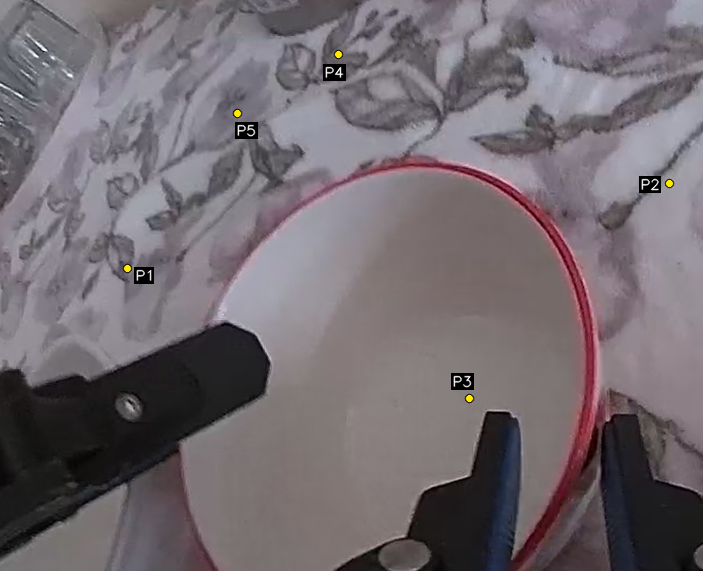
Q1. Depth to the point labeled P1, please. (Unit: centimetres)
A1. approx. 35.3 centimetres

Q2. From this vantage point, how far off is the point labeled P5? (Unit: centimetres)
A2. approx. 35.2 centimetres

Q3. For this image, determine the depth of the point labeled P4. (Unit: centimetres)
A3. approx. 31.7 centimetres

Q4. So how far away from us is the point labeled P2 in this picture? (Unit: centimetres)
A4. approx. 17.7 centimetres

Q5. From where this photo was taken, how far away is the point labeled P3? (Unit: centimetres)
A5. approx. 17.8 centimetres

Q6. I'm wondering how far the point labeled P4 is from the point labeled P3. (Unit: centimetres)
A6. approx. 20.6 centimetres

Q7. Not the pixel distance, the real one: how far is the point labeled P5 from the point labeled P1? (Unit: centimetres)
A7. approx. 10.4 centimetres

